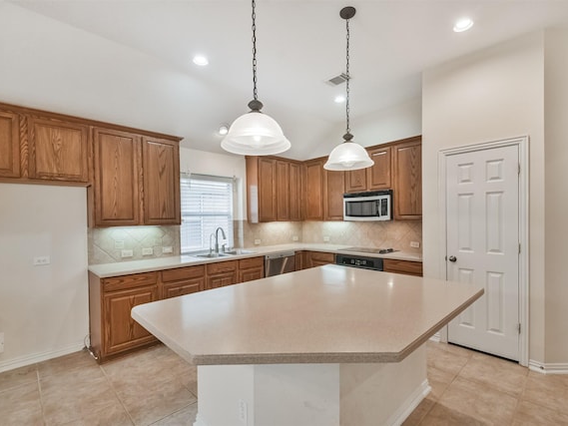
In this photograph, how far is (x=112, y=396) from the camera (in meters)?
2.33

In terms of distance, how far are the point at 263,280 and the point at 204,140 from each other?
267 centimetres

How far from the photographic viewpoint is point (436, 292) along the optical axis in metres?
1.80

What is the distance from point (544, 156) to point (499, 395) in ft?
6.70

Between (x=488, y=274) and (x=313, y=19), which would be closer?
(x=313, y=19)

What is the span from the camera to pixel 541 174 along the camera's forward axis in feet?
7.96

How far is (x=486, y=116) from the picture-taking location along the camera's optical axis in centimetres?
272

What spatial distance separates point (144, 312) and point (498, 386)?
2.77 meters

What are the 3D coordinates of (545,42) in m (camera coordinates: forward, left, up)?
(2.41, -2.30, 1.50)

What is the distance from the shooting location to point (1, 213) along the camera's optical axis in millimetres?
2810

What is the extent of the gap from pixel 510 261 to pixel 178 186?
3839 mm

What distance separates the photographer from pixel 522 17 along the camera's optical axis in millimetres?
2268

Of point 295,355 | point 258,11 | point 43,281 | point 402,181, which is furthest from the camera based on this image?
point 402,181

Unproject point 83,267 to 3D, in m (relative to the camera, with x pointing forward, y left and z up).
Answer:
(3.26, 2.27, -0.62)

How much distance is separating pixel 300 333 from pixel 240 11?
2321 millimetres

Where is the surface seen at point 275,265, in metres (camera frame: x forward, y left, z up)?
(4.29, 0.13, -0.81)

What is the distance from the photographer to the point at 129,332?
301 cm

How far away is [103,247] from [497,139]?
4.40m

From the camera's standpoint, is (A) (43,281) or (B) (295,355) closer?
(B) (295,355)

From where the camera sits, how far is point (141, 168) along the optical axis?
3477mm

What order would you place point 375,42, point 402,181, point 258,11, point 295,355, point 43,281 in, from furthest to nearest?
point 402,181 → point 43,281 → point 375,42 → point 258,11 → point 295,355

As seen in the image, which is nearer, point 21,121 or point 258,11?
point 258,11

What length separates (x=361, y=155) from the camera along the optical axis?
2.18 metres
